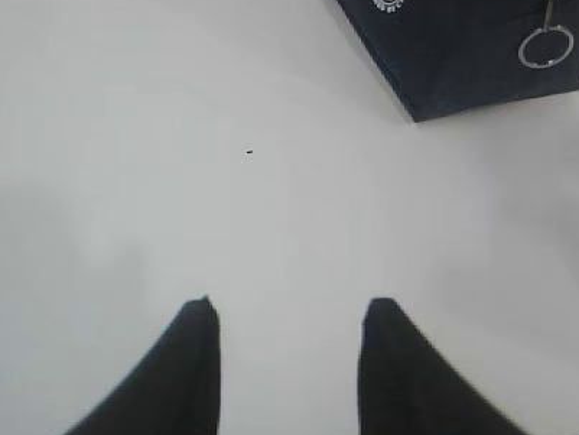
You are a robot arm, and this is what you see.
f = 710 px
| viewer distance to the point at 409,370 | 95mm |
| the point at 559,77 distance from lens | 442mm |
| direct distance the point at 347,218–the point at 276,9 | 192mm |
